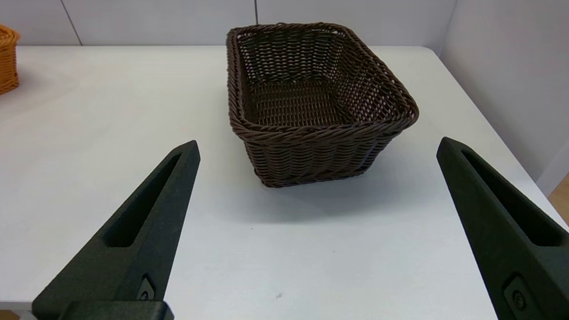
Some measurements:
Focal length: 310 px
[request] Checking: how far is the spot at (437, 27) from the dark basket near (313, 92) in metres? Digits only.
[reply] 0.335
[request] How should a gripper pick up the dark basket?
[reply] Grip it gently by the rim so the woven sides don't get crushed.
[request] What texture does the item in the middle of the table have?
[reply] It has a woven, wicker-like texture.
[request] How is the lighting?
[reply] Bright, with soft shadows
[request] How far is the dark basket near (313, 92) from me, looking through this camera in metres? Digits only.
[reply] 0.512
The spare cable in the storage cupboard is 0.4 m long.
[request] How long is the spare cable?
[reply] The spare cable is 0.4 m long.
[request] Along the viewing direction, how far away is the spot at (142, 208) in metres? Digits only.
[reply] 0.090
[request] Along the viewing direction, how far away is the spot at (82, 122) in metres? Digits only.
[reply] 0.481
